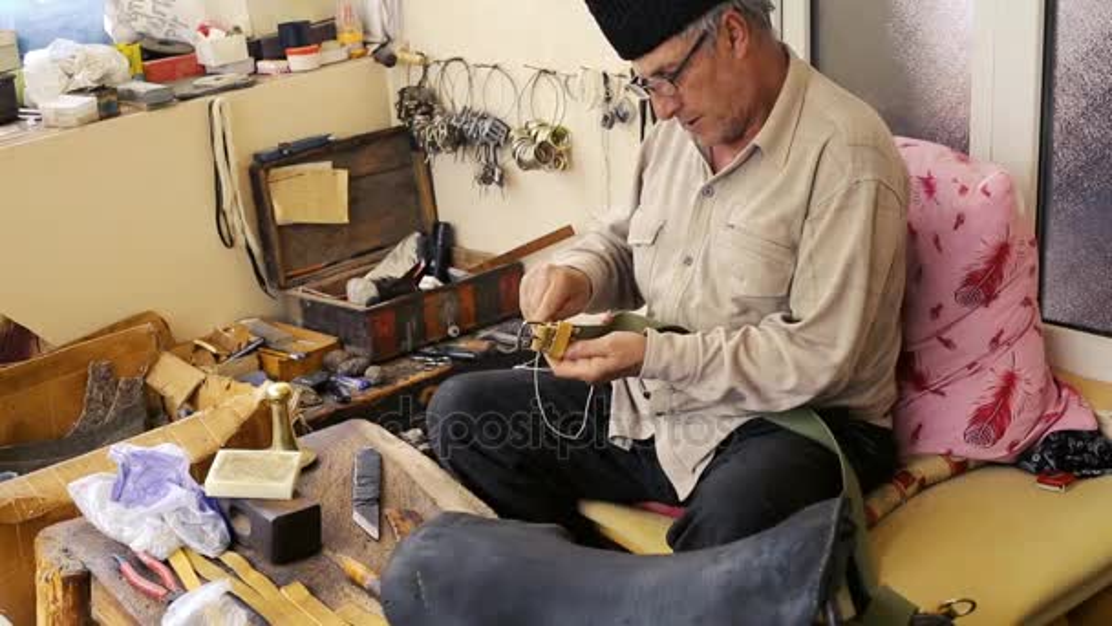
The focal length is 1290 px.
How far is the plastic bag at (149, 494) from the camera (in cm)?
200.8
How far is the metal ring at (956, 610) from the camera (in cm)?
171.9
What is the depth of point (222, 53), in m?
3.51
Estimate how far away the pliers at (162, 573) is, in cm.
188.2
